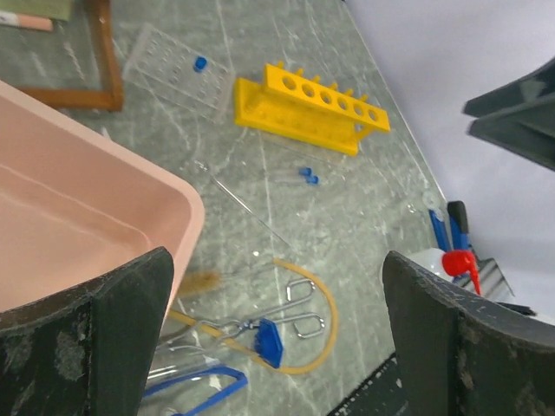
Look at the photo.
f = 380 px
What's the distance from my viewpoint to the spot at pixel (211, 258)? Looks like 459 mm.
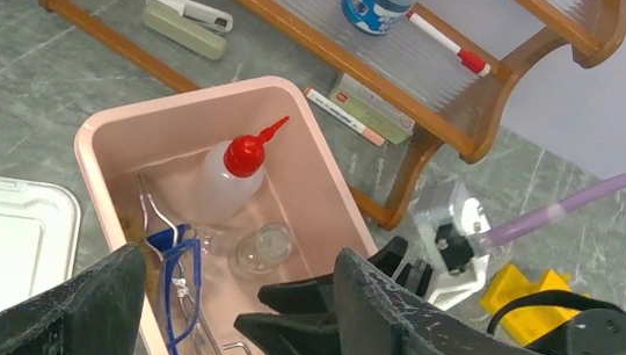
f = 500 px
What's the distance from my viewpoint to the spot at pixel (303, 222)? Looks like 521 mm.
